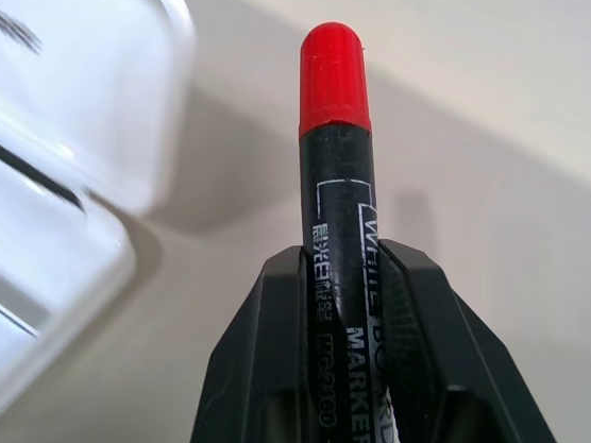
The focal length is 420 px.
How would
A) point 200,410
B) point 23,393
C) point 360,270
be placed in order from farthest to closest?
point 23,393 > point 360,270 > point 200,410

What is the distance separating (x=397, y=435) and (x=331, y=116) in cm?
6.8

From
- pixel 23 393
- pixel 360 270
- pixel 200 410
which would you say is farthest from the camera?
pixel 23 393

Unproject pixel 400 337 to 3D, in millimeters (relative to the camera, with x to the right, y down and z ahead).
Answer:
(18, 20, 71)

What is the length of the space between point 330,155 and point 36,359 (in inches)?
4.99

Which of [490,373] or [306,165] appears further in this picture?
[306,165]

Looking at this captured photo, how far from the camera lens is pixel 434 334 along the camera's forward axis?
6.2 centimetres

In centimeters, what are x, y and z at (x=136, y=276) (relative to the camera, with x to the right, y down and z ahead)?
(-6.1, 2.1, 16.2)

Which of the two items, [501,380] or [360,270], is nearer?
[501,380]

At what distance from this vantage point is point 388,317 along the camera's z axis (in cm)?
7.9

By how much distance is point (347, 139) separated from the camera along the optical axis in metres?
0.096

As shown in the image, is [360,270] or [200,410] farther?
[360,270]

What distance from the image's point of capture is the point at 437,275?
7.4cm

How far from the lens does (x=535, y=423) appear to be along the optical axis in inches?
2.24

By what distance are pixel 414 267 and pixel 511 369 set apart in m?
0.022

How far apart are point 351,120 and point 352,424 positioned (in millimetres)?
64

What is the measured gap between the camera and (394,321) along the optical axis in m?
0.075

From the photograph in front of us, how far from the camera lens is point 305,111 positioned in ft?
0.335

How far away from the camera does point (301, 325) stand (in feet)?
0.213

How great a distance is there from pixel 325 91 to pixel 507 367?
0.231 ft

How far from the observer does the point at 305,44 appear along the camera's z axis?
110 mm

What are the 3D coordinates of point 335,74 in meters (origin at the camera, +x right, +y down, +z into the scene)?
(0.010, -0.036, 0.102)
